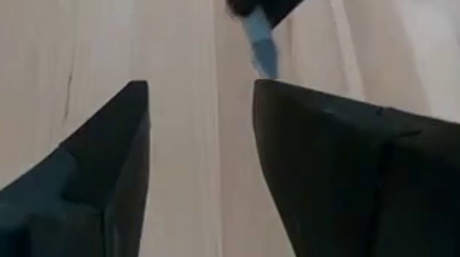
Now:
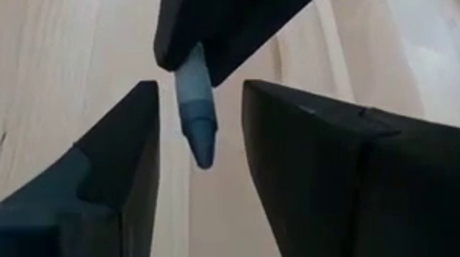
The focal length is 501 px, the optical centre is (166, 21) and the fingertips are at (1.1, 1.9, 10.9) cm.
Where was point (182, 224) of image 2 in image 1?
[213, 166]
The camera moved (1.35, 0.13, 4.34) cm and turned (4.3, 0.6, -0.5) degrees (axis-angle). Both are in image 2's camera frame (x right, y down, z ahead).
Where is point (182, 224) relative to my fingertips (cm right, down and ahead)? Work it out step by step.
Match in image 1: (213, 166)
Lens distortion: small
Without the rotation = (213, 166) rotated by (-4.3, -0.6, 0.5) degrees = (207, 208)
Disparity in x = 207 - 182 = 25 px
Pixels from centre = 207 - 166 = 41 px
Depth = (focal length × move right - pixels from centre × move ahead) / disparity = (501 × 1.35 - 41 × 4.34) / 25 = (676.35 - 177.94) / 25 = 498.41 / 25 = 19.9 cm
Right of the camera = (x - centre x) × depth / focal length = (182 - 166) × 19.9 / 501 = 0.6 cm
Down from the camera = (y - centre y) × depth / focal length = (224 - 21) × 19.9 / 501 = 8.1 cm
From the fingertips = (right, down, depth) - fingertips = (0.6, 8.1, 19.9) - (1.1, 1.9, 10.9) = (-0.5, 6.2, 9.0) cm
Is that point where the fingertips would close? no
